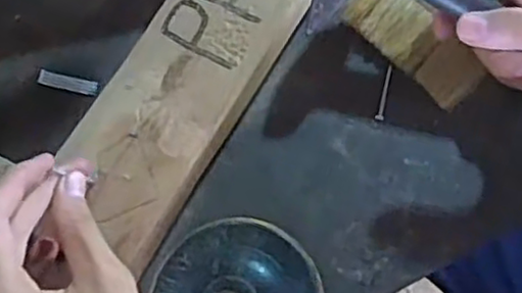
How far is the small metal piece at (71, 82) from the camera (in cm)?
41.4
